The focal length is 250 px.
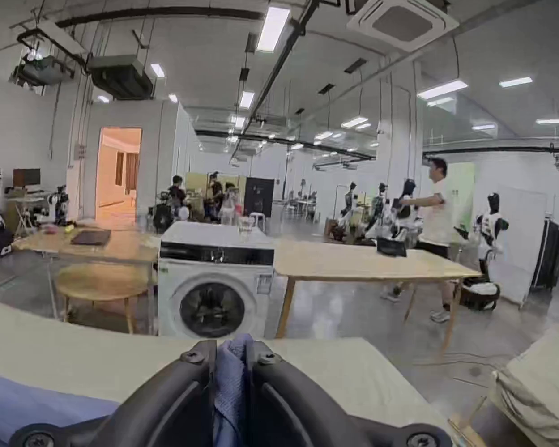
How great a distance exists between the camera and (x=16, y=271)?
176.6 cm

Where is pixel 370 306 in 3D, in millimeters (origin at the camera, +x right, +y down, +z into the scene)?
(1080, 933, 2769)

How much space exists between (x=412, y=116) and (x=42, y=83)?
9.077m

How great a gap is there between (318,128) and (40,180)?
27.534 ft

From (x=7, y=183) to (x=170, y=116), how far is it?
157.64 inches

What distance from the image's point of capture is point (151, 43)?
5376mm

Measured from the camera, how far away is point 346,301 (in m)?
2.874

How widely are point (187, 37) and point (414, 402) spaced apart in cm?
786.2

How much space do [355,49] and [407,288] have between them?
6084mm

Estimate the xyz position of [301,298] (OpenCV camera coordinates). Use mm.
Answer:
(277, 858, 2879)

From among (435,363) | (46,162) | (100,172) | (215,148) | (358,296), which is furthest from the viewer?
(215,148)

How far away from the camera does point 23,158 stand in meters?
3.251

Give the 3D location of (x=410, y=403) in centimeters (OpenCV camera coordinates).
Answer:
(44.1, 54.4, 60.9)

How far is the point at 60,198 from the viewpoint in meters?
2.638

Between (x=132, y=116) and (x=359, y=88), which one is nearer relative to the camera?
(x=132, y=116)

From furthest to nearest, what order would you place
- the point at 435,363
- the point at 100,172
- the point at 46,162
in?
the point at 100,172 > the point at 46,162 > the point at 435,363

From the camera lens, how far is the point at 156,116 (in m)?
5.237

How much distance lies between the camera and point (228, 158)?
788.2cm

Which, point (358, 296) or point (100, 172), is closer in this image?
point (358, 296)

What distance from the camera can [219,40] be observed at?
5.764 m

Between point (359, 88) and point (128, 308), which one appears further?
point (359, 88)

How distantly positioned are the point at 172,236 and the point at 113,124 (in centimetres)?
559.3

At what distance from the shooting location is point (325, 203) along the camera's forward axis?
7610 millimetres
